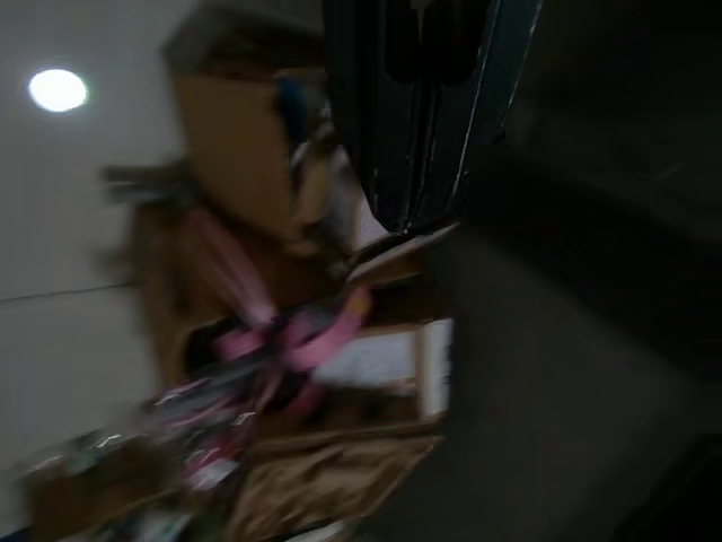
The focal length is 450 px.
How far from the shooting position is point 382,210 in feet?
0.314

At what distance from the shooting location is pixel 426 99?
0.074 meters

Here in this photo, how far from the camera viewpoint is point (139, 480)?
788 mm

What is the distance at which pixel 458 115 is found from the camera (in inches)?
3.00

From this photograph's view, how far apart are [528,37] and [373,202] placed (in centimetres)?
4.0

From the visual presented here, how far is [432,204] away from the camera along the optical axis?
96 mm

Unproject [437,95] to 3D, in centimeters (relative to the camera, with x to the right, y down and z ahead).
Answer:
(1.2, -3.0, 7.3)

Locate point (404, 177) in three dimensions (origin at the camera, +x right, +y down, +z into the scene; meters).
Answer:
(0.008, -0.020, 0.087)

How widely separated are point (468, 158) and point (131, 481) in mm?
914

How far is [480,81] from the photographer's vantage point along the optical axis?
0.072 m

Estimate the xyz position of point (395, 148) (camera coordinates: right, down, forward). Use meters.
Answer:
(0.006, -0.023, 0.081)

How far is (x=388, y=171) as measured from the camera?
85mm

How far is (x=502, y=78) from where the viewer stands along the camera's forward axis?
0.072 m

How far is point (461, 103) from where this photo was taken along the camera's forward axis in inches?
2.93
